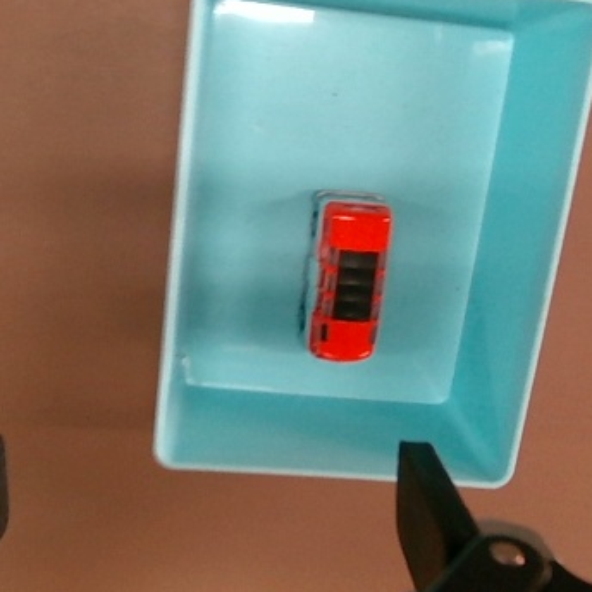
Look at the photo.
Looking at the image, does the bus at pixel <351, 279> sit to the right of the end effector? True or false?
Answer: True.
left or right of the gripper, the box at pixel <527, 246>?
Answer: right
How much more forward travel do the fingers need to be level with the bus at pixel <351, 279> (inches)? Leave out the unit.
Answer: 11.3
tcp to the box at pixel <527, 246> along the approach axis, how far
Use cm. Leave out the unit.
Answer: 27.2
